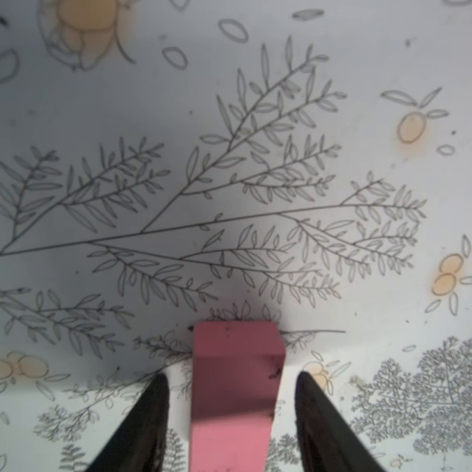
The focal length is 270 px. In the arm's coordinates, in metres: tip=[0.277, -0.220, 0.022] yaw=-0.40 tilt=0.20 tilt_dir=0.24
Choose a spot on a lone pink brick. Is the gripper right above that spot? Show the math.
Lone pink brick: at (233, 408)
Where the gripper would land: (228, 384)
Offset right in the image: about 0.000 m
Offset up in the image: about 0.000 m
Image right, in the arm's axes = (cos(yaw), sin(yaw)) = (cos(-0.40), sin(-0.40)) = (0.921, -0.389)
Image up, in the arm's axes = (-sin(yaw), cos(yaw)) = (0.389, 0.921)
Move = offset right * image right + offset up * image up = 0.000 * (0.921, -0.389) + 0.000 * (0.389, 0.921) = (0.000, 0.000) m
Goal = tip + move = (0.277, -0.220) + (0.000, 0.000) = (0.277, -0.220) m
Length of the move = sqrt(0.000^2 + 0.000^2) = 0.000 m
Lined up (within 0.02 m)? 0.000 < 0.02, so yes
